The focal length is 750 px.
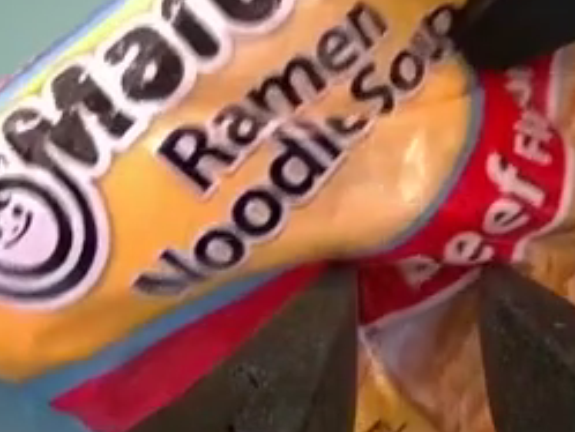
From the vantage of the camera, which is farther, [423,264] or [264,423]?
[423,264]

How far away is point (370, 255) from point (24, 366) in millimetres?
49

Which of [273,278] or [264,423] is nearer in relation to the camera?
[264,423]

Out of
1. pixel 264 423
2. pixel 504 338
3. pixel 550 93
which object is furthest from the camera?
pixel 550 93

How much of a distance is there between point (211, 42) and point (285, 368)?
0.044 m

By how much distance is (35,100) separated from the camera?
0.322 ft

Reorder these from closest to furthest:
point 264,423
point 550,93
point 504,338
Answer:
1. point 264,423
2. point 504,338
3. point 550,93

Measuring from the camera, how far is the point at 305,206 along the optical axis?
0.102 meters

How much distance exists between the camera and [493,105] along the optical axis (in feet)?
0.356

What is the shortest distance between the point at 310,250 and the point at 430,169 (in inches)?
0.80

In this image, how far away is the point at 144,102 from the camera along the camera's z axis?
9.6cm

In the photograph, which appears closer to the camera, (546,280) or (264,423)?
(264,423)

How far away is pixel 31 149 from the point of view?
98mm

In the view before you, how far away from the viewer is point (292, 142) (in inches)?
3.95

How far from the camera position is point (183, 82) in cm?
9.6

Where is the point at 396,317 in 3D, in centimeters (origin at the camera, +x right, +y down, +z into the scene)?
(1.6, 1.5, 11.1)

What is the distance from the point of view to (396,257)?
0.107 meters

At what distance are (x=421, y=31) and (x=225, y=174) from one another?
0.035 metres

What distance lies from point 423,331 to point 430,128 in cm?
3.1

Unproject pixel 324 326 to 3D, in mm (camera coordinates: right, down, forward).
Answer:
(4, 12, 83)

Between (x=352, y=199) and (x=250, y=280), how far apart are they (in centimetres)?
1.8

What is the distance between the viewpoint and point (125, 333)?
10.7 centimetres

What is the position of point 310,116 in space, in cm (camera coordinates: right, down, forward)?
(0.3, -1.4, 10.1)
